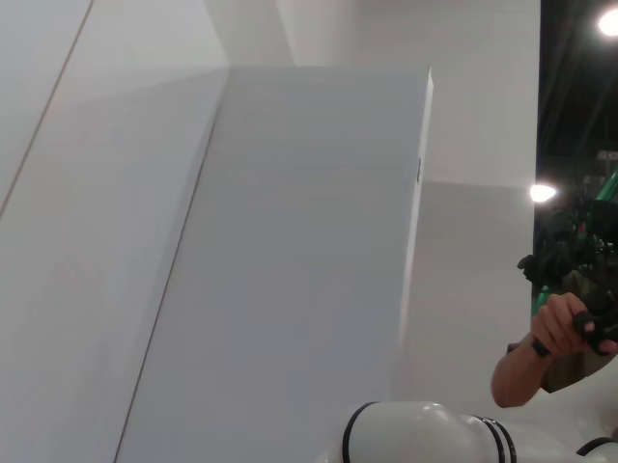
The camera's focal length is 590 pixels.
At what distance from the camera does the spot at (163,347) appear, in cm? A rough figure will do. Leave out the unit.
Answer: 91
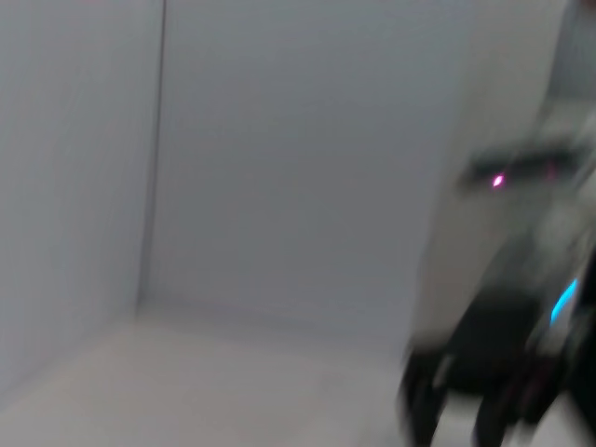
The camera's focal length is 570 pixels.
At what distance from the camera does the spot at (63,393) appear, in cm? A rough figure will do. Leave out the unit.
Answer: 57
